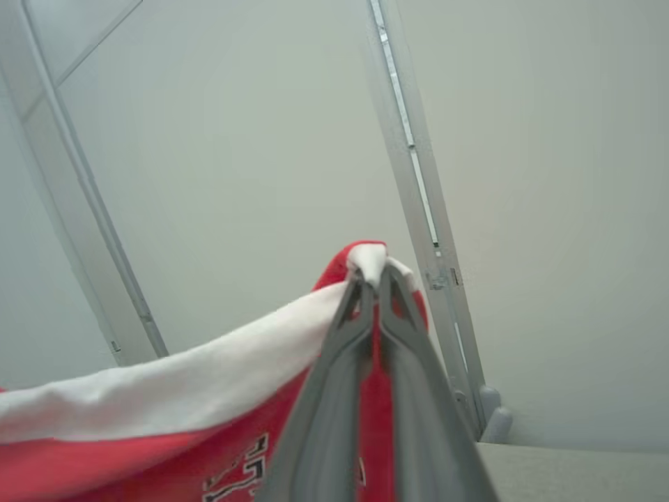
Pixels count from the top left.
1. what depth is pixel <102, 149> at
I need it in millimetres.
871
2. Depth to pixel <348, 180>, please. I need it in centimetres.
60.1
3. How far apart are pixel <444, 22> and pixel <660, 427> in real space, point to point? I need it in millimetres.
688
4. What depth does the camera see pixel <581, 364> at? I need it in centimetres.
50.0
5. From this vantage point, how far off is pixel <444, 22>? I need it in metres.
0.467
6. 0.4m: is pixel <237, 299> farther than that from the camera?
Yes.
